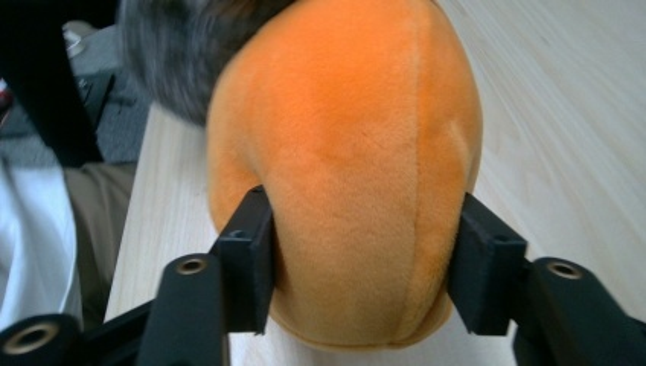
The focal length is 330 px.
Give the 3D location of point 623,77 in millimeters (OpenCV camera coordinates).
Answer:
(251, -88, 275)

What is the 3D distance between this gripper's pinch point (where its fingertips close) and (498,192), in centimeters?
13.6

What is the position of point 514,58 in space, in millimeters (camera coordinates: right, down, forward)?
(167, -108, 287)

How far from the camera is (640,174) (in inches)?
8.45

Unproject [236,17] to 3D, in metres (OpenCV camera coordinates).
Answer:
(-0.031, -0.061, 0.121)

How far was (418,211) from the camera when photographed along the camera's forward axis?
76mm

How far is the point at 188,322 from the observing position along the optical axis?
0.171 feet

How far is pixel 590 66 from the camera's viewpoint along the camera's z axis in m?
0.283

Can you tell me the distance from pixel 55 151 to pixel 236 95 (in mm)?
493

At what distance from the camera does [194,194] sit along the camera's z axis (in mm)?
200

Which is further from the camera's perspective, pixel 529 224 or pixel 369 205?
pixel 529 224

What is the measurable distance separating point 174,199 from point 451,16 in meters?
0.307

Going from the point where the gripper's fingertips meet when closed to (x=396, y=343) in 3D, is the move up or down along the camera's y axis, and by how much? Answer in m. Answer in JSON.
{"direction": "down", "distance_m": 0.035}

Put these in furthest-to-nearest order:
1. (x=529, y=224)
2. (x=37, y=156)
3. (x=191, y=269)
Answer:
(x=37, y=156)
(x=529, y=224)
(x=191, y=269)

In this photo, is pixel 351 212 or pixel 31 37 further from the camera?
pixel 31 37

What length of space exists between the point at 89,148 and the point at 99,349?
0.494 metres

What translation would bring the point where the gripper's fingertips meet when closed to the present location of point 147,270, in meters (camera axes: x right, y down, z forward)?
(-0.100, 0.039, 0.059)

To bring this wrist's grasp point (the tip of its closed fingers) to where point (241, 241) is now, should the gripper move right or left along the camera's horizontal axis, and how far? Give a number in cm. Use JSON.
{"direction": "left", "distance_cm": 2.6}

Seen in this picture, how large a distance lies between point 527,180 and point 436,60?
169 millimetres

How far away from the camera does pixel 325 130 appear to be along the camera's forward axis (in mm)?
76

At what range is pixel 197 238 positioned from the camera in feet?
0.598

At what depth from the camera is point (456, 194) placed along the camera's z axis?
0.080m

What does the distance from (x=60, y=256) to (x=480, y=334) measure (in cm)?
29.4

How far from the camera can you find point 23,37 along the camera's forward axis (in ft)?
1.036

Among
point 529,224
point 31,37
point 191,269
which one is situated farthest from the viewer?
point 31,37

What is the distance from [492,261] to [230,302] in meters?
0.058

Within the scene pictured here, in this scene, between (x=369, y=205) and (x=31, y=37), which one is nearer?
(x=369, y=205)
